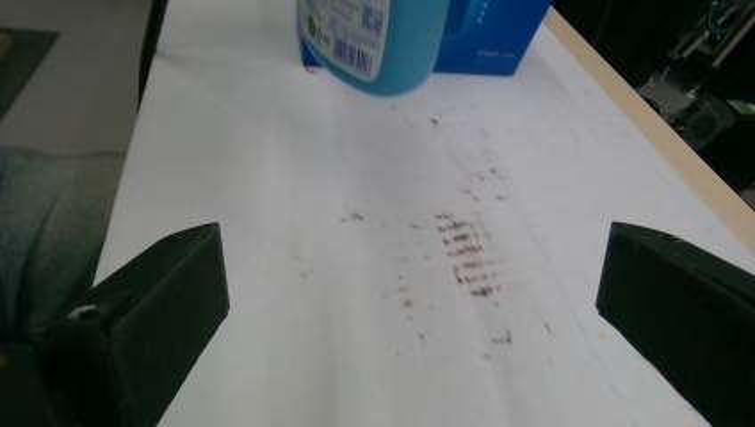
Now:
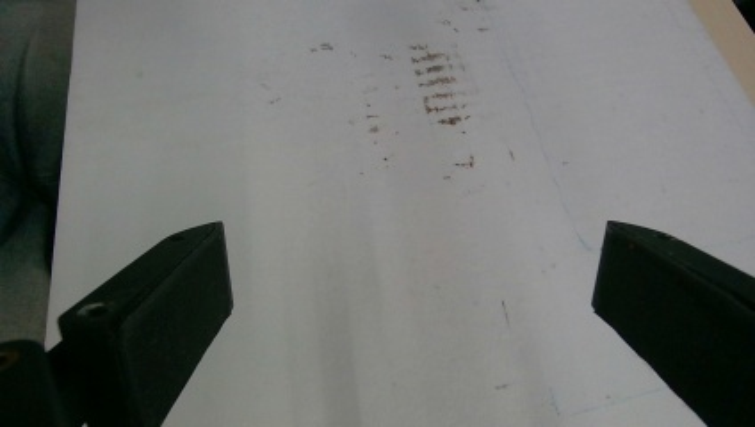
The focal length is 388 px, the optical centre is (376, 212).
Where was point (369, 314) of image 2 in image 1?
out of view
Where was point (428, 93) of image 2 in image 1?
[457, 262]
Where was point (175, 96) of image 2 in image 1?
hidden
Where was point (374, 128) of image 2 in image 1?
[408, 303]
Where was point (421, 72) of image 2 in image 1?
[448, 240]
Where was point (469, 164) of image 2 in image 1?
[507, 340]
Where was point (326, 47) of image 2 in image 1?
[356, 217]
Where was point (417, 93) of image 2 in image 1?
[447, 263]
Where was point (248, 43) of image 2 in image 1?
[281, 214]
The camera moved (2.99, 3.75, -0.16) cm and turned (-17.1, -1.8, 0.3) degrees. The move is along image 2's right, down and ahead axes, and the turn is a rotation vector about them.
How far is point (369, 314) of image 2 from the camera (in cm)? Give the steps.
Match in image 1: out of view, so can't triangulate
Estimated depth ~ 21.4 cm
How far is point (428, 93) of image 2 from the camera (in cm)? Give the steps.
Match in image 1: (457, 262)
Lens distortion: small
Corrected for the turn = (457, 262) rotated by (17.1, 1.8, -0.3) degrees = (470, 145)
Shift in y = 145 - 93 = 52 px
Pixels from centre = 145 - 212 = -67 px
Depth = (focal length * move down - pixels from centre * move ahead) / shift = (388 * 3.75 - (-67) * (-0.16)) / 52 = (1455 - 10.72) / 52 = 1444.28 / 52 = 27.8 cm
